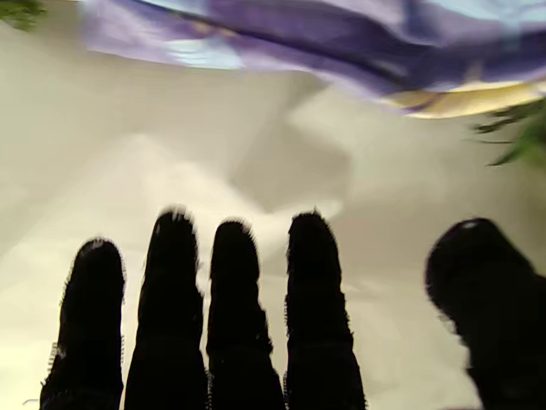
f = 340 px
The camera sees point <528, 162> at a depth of 35.3 inches.
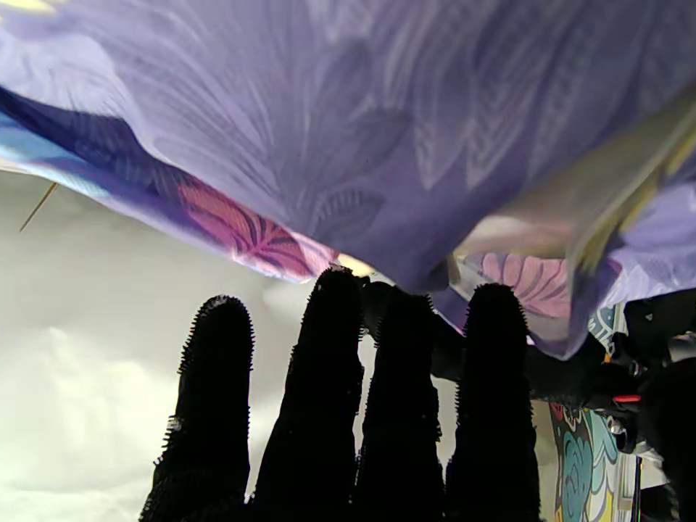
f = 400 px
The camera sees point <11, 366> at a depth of 21.1 inches.
